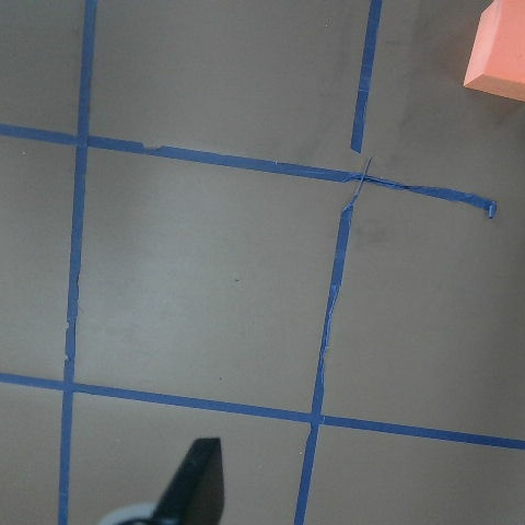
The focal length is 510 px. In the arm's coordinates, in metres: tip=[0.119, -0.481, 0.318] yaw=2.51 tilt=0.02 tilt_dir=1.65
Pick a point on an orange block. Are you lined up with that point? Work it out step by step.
Orange block: at (522, 37)
Going straight down, the gripper lands at: (347, 285)
Gap right in the image: about 0.135 m
Gap up in the image: about 0.199 m
Image right, in the arm's axes = (cos(yaw), sin(yaw)) = (cos(2.51), sin(2.51)) = (-0.807, 0.590)
Image up, in the arm's axes = (-sin(yaw), cos(yaw)) = (-0.590, -0.807)
Move = gap right * image right + gap up * image up = 0.135 * (-0.807, 0.590) + 0.199 * (-0.590, -0.807) = (-0.226, -0.081) m
Target = tip + move = (0.119, -0.481) + (-0.226, -0.081) = (-0.107, -0.562) m
Distance to move = sqrt((-0.226)^2 + (-0.081)^2) = 0.240 m
Lined up (within 0.02 m)? 0.240 >= 0.02, so no
